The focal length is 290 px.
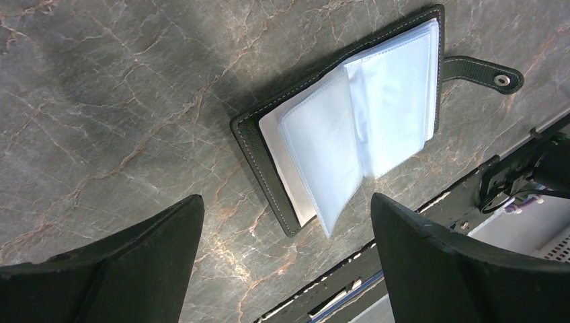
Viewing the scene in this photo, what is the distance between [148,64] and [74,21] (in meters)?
0.03

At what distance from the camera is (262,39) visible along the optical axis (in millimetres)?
151

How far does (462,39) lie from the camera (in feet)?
0.71

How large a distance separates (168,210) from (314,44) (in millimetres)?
117

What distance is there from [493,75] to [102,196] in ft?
0.85

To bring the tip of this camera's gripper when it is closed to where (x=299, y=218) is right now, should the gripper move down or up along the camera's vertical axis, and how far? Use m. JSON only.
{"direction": "down", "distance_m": 0.022}

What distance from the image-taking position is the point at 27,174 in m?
0.13

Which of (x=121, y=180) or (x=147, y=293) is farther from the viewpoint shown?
(x=121, y=180)

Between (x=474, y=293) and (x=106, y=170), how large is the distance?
16.1 centimetres

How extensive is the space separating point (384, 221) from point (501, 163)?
297 mm

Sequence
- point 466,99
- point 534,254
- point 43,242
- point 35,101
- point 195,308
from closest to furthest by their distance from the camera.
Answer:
1. point 35,101
2. point 43,242
3. point 195,308
4. point 466,99
5. point 534,254

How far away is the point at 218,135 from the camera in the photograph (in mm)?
166

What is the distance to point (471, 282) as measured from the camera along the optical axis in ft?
0.22

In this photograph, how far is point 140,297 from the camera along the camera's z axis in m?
0.09

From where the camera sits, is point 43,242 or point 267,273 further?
point 267,273

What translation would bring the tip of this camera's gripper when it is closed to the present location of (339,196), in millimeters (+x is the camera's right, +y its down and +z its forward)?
(38, 6, 61)

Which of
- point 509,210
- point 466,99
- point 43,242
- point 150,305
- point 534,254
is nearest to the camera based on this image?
point 150,305

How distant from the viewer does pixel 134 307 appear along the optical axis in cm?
8.2

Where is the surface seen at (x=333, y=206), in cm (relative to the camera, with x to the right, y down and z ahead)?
(3.1, 3.1, 20.8)

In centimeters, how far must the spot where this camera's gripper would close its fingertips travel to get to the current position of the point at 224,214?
6.5

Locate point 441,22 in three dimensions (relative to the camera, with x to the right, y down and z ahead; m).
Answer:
(0.101, -0.092, 0.190)

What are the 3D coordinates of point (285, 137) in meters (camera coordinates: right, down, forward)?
(-0.002, -0.014, 0.165)

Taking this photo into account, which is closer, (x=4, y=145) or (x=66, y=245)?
(x=4, y=145)

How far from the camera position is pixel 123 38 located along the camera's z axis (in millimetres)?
124

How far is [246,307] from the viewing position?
25.9cm

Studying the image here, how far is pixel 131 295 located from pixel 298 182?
0.12m

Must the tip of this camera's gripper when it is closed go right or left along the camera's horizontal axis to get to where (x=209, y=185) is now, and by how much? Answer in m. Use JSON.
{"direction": "left", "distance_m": 0.048}
